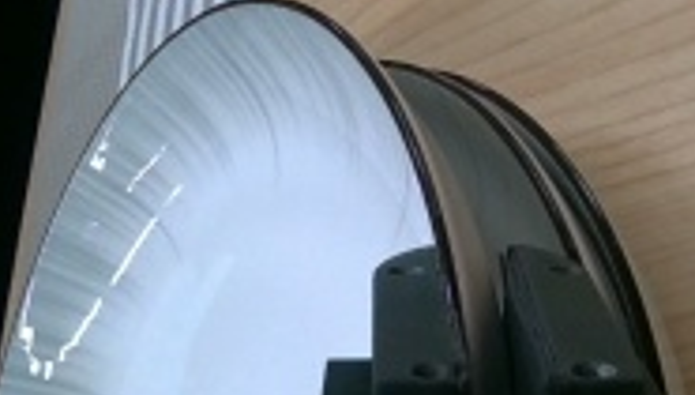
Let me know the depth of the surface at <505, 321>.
8.7 centimetres

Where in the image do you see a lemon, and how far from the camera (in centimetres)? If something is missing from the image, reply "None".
None

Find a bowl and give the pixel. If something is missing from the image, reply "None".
<216, 284>

